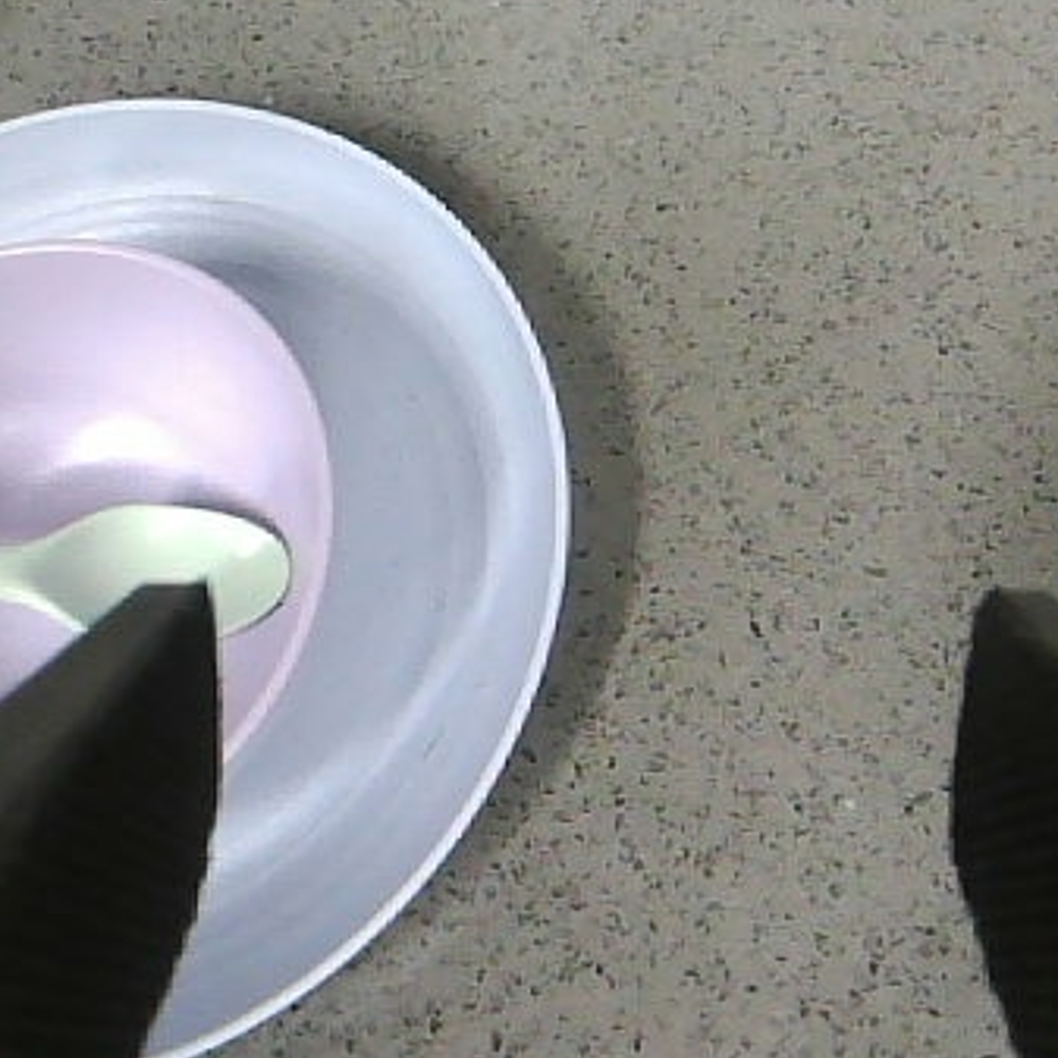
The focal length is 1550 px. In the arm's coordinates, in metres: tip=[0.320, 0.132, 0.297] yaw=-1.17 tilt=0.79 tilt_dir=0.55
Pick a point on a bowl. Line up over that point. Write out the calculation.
Bowl: pixel (381, 745)
Spot straight below the gripper: (726, 886)
Error right in the picture ≈ -0.073 m
Error up in the picture ≈ 0.028 m
Picture right, in the arm's axes = (cos(yaw), sin(yaw)) = (cos(-1.17), sin(-1.17)) = (0.390, -0.921)
Picture up, in the arm's axes = (-sin(yaw), cos(yaw)) = (0.921, 0.390)
Move = error right * picture right + error up * picture up = -0.073 * (0.390, -0.921) + 0.028 * (0.921, 0.390) = (-0.003, 0.078) m
New position = tip + move = (0.320, 0.132) + (-0.003, 0.078) = (0.317, 0.210) m
Distance to move = sqrt((-0.003)^2 + 0.078^2) = 0.078 m
Lined up to begin with (within 0.02 m)? 0.078 >= 0.02, so no
